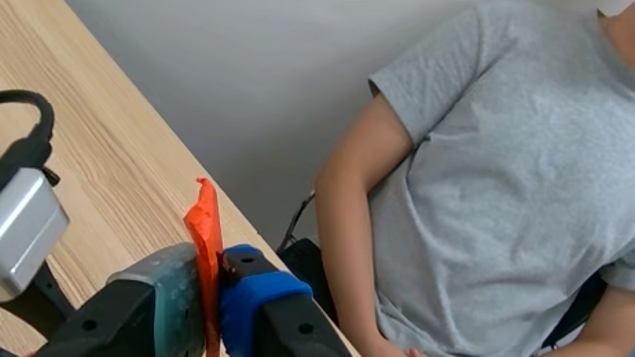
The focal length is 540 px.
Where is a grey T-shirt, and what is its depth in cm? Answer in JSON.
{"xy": [549, 173], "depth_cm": 73.2}
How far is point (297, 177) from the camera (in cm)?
112.6
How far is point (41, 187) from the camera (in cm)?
17.5
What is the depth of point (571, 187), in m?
0.73
